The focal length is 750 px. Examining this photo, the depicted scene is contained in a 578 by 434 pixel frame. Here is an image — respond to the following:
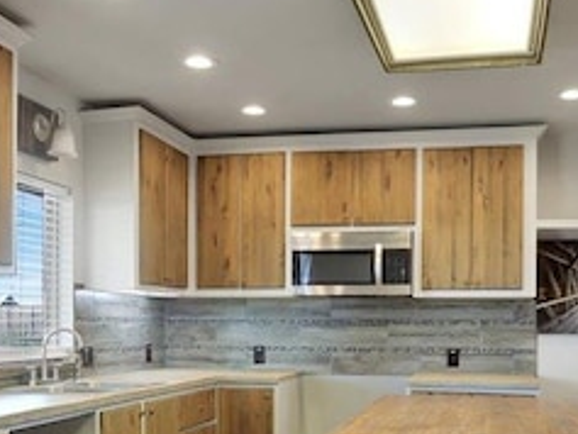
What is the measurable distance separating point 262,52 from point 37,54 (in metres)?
1.03

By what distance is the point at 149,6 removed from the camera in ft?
9.93

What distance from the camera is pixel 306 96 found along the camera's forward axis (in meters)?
4.15

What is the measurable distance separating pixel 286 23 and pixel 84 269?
1.89m

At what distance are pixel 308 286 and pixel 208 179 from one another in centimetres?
100

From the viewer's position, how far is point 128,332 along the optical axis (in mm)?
4722

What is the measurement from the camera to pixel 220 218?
498cm

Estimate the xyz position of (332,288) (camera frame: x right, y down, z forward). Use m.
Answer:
(0.28, 0.46, 4.65)

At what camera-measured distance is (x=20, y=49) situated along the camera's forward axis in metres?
3.54

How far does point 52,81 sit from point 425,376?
2.64m

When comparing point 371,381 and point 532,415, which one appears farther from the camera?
point 371,381

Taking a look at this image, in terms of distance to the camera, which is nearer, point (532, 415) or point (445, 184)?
point (532, 415)

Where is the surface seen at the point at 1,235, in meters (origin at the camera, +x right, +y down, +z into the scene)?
(-1.13, 0.09, 3.01)

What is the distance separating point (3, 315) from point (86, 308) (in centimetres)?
69

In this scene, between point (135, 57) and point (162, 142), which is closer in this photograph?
point (135, 57)

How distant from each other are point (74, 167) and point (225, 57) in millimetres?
1236

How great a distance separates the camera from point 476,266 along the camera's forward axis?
4.53 m

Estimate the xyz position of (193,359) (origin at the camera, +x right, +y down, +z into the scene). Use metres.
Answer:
(-0.66, 1.01, 5.19)

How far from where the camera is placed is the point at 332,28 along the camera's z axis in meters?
3.20

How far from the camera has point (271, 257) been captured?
4.85 m

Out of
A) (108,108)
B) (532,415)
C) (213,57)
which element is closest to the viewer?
(532,415)

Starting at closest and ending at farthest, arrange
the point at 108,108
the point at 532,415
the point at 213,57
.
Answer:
the point at 532,415 → the point at 213,57 → the point at 108,108

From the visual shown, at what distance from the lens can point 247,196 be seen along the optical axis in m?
4.96
